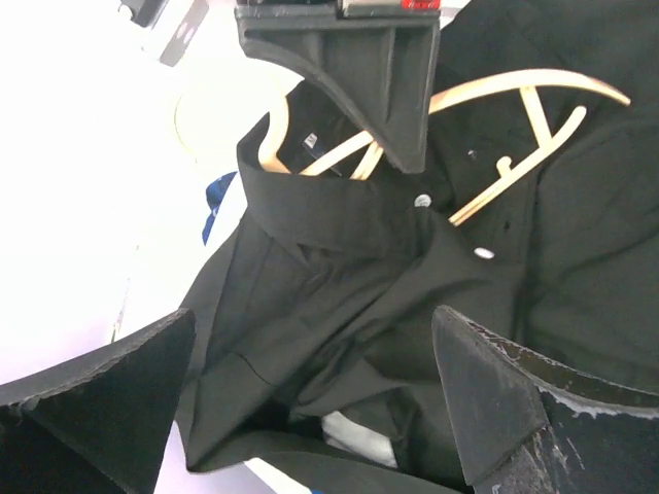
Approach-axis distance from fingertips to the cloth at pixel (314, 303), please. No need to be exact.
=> Still 0.09 m.
